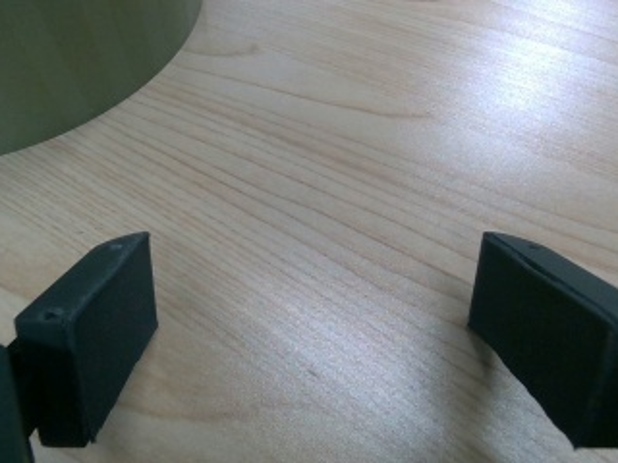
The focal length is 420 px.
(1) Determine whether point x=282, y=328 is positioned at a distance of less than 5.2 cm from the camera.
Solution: No
